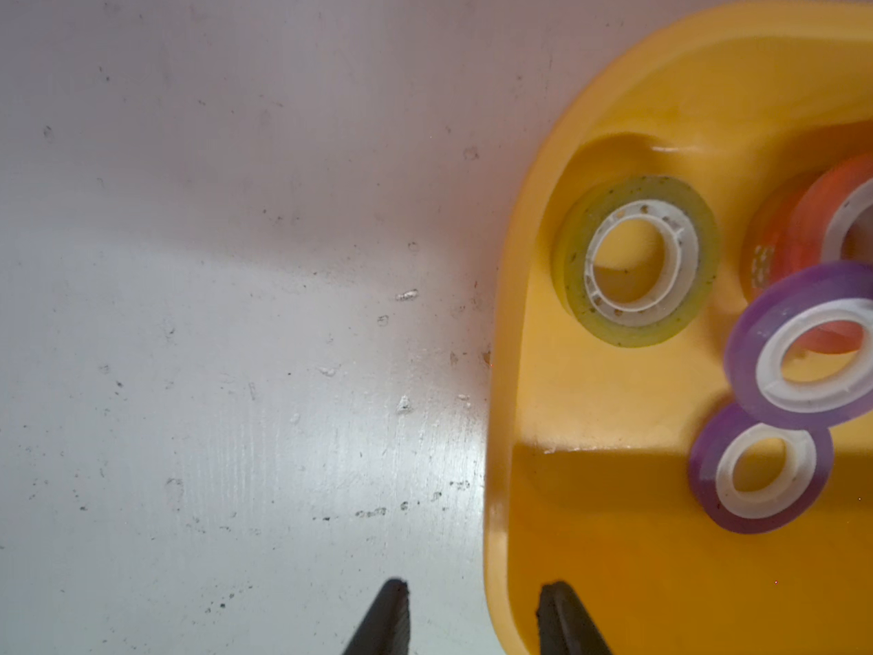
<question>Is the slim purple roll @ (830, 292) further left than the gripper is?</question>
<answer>no</answer>
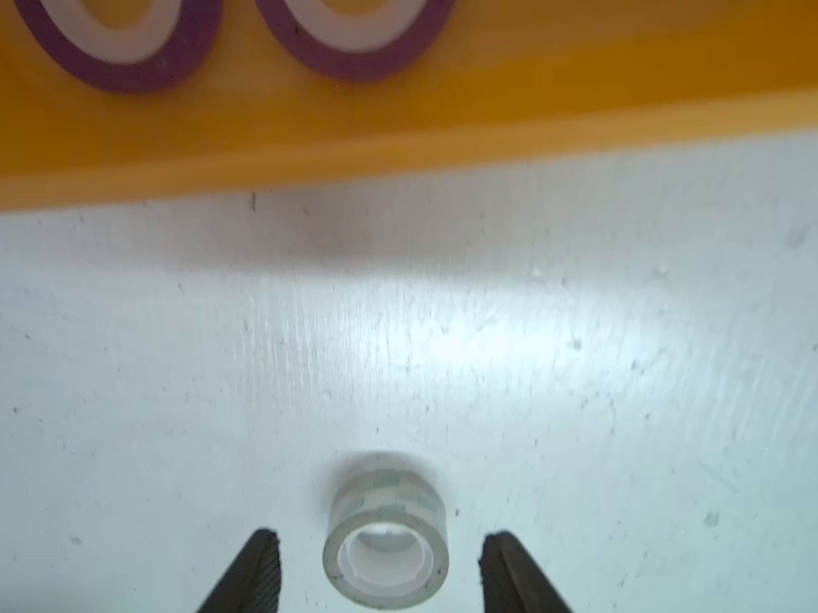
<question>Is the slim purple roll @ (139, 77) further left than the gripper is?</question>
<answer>yes</answer>
